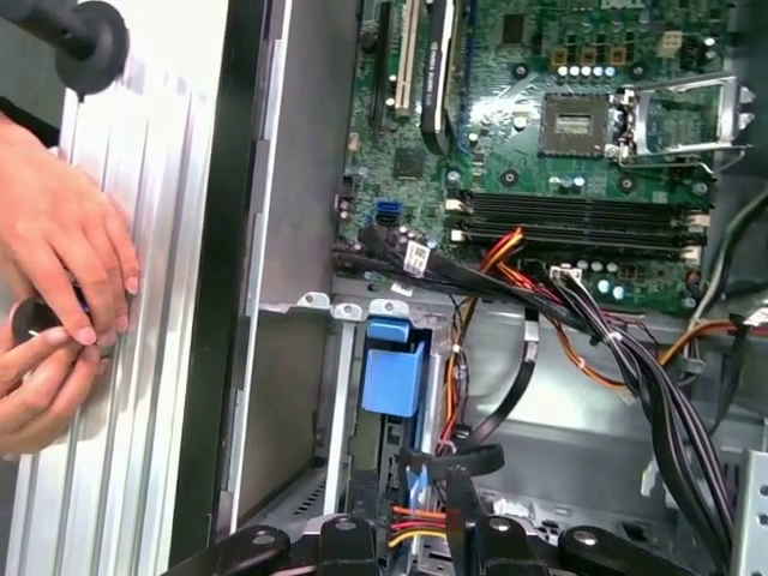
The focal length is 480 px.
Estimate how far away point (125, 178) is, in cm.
42.0
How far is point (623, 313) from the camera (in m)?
0.310
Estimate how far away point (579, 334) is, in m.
0.327
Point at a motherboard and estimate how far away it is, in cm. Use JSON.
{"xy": [556, 119], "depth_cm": 31.9}
